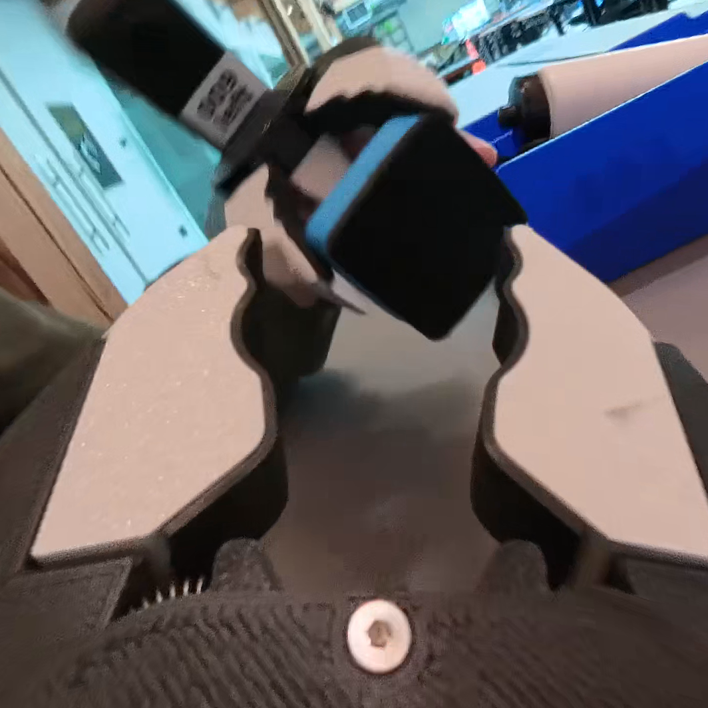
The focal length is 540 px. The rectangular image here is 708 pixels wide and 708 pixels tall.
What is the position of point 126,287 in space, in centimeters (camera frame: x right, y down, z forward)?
(-176.5, -57.2, 426.7)

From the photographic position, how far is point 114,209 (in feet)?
14.797

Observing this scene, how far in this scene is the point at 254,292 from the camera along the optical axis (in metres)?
0.110

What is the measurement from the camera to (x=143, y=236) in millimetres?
4775

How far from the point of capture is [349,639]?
0.056m

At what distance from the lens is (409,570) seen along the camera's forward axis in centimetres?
23.7

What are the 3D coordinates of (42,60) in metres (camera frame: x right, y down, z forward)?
(-2.635, -2.522, 4.302)

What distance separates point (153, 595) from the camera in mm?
70

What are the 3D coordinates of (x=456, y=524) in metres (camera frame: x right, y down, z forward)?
(0.045, 0.069, 0.243)

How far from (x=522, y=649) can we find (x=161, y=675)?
32 millimetres

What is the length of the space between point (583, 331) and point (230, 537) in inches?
2.51

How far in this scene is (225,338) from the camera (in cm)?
9.2

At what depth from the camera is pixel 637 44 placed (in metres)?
0.424

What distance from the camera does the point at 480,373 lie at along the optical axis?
0.324 metres
